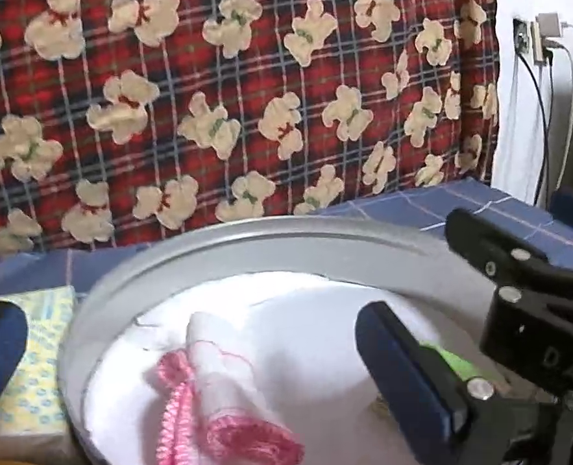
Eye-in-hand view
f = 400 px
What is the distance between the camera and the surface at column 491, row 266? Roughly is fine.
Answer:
13 centimetres.
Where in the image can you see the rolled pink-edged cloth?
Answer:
column 224, row 409
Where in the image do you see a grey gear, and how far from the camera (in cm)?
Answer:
Not visible.
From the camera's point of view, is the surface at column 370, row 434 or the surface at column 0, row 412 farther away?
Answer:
The surface at column 370, row 434.
